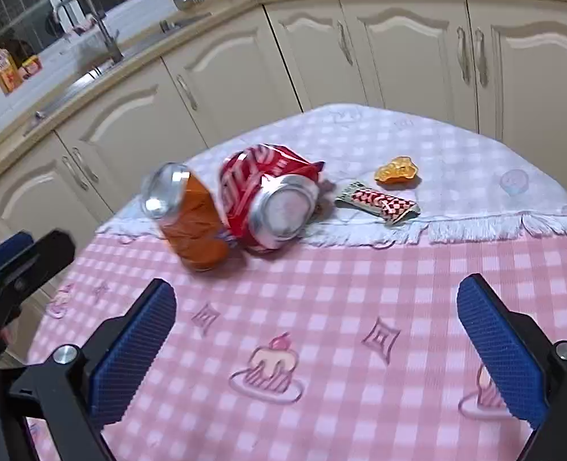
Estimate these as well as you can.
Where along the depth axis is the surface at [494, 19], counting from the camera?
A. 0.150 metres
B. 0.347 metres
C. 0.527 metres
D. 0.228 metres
C. 0.527 metres
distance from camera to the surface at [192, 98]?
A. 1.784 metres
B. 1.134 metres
B. 1.134 metres
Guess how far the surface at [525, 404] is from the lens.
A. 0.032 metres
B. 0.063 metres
B. 0.063 metres
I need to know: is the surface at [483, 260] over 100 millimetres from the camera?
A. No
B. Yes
B. Yes
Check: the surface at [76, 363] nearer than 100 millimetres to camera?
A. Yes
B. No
A. Yes
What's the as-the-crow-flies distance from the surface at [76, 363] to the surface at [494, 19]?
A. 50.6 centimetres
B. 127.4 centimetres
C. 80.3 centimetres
C. 80.3 centimetres
